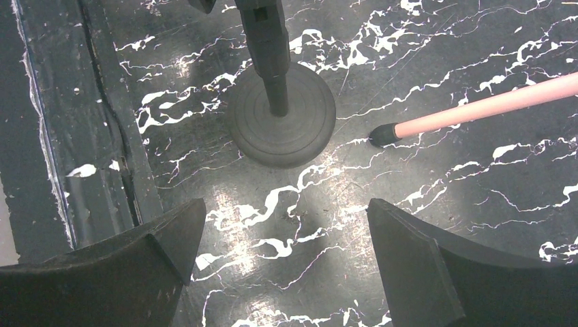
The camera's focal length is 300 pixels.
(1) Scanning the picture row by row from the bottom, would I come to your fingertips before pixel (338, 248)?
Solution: No
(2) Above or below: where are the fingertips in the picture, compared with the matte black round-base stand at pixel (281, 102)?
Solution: Below
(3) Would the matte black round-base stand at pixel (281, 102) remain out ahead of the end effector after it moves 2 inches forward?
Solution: Yes
